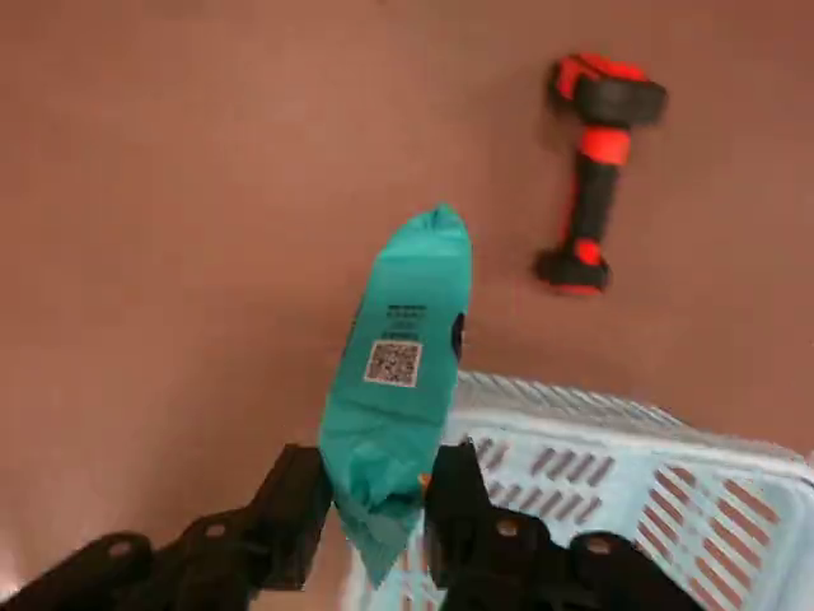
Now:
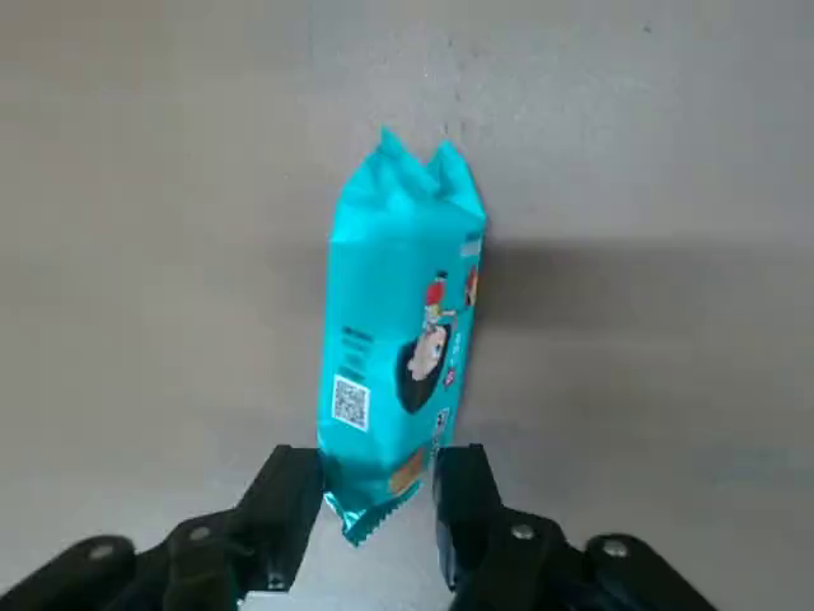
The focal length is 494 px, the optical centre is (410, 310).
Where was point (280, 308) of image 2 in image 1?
[136, 125]
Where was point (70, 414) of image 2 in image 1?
out of view
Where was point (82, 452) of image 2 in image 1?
out of view
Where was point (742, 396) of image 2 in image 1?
[337, 197]
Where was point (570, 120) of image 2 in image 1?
[278, 67]
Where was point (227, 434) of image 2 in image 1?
[93, 189]
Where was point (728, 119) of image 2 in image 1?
[337, 81]
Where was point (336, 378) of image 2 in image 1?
moved
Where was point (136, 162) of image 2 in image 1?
[65, 32]
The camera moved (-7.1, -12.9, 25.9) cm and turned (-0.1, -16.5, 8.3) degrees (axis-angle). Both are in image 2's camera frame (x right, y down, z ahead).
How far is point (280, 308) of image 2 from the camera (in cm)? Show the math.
Match in image 1: (136, 125)
Lens distortion: small
Corrected for the turn = (136, 125) rotated by (0.1, 16.5, -8.3) degrees = (280, 172)
Disparity in y = 172 − 308 = -136 px
Pixels from centre = 172 − 310 = -138 px
Depth = (focal length × move down − pixels from centre × move ahead) / disparity = (494 × (-12.9) − (-138) × 25.9) / (-136) = (-6372.6 − (-3574.2)) / (-136) = -2798.4 / (-136) = 20.6 cm
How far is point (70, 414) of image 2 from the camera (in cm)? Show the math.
Match in image 1: out of view, so can't triangulate
Depth by eye ≈ 23.5 cm
